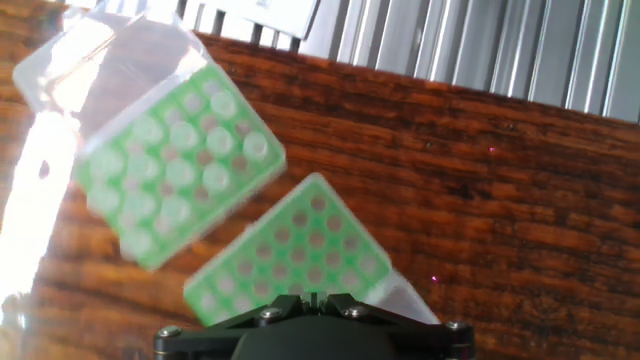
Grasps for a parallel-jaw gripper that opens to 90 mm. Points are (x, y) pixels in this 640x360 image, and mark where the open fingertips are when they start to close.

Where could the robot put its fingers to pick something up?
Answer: [[232, 167], [280, 127]]

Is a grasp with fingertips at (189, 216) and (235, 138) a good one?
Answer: No

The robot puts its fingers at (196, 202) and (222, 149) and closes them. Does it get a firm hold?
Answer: No

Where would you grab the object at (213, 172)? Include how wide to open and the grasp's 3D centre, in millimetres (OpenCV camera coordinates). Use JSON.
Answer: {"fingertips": [[192, 178], [238, 177]], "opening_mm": 31, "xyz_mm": [-73, 2, 307]}

